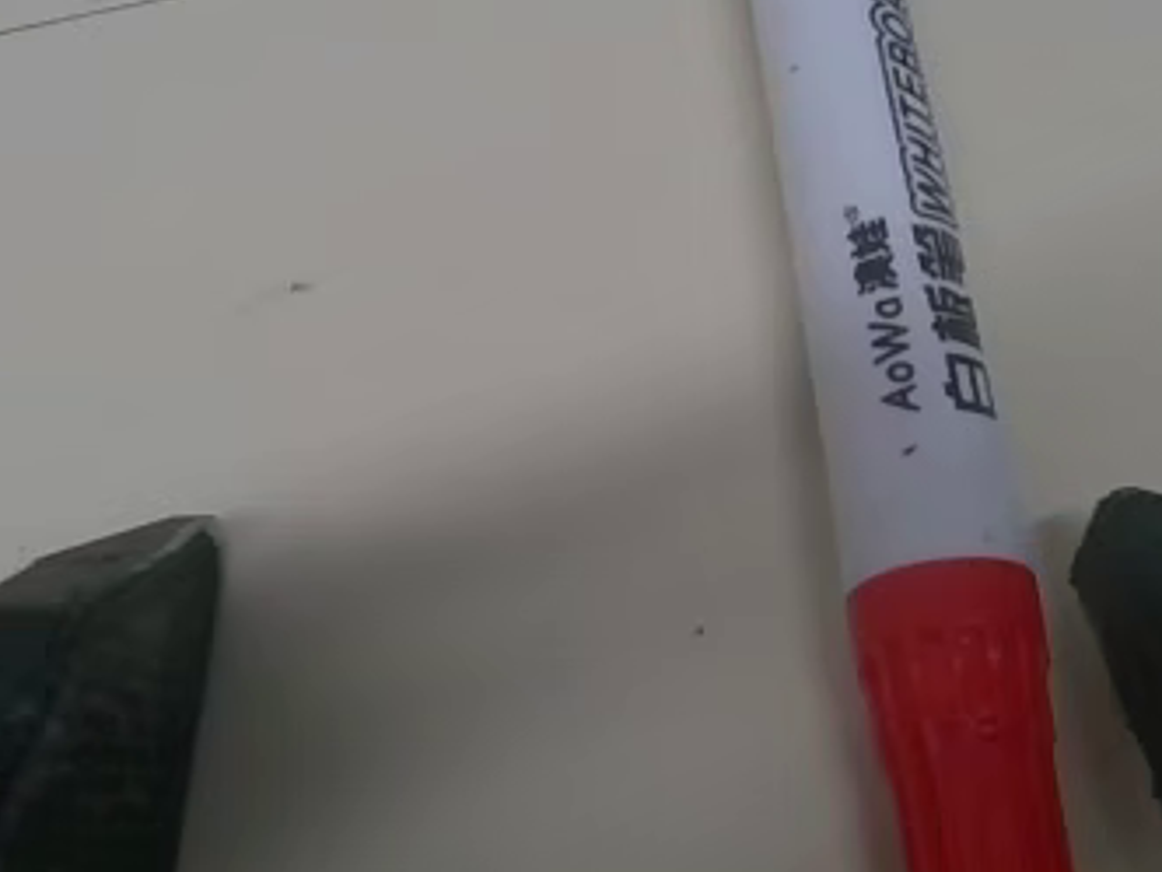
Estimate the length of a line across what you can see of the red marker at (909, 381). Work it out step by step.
True span ≈ 1.3 cm
Opposite edges: (816, 400), (984, 366)
Apparent span = √((984 - 816)² + (400 - 366)²) = 171 px
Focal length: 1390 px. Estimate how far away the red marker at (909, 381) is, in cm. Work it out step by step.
Depth = focal length × true span / apparent span = 1390 × 1.3 / 171 = 10.6 cm
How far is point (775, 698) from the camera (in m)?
0.106
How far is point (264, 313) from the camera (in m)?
0.121
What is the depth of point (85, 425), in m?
0.115
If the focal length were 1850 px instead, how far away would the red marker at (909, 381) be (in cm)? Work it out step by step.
Depth = focal length × true span / apparent span = 1850 × 1.3 / 171 = 14.1 cm
